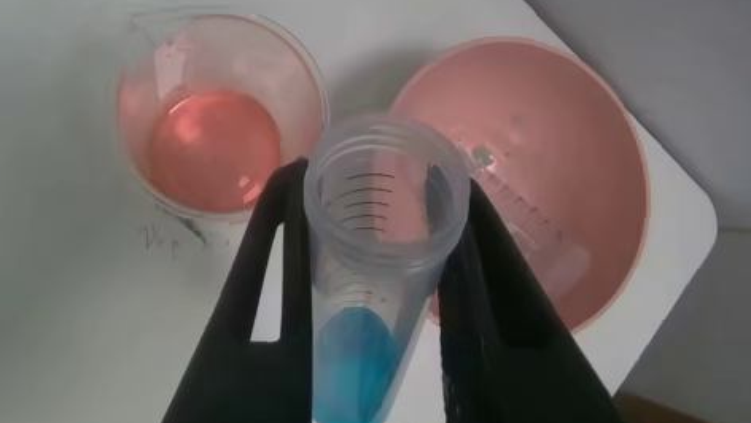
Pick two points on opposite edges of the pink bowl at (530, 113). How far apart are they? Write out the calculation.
Real span ≈ 14.2 cm
Edge pixels: (459, 47), (634, 263)
Span in the image = √((634 - 459)² + (263 - 47)²) = 278 px
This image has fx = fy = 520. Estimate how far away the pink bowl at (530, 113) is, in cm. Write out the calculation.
Distance from the camera = focal length × real span / span in the image = 520 × 14.2 / 278 = 26.6 cm
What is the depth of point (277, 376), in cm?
7.5
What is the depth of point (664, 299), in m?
0.353
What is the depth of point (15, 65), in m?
0.267
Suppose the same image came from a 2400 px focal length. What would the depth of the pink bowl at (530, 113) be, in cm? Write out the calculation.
Distance from the camera = focal length × real span / span in the image = 2400 × 14.2 / 278 = 122.6 cm
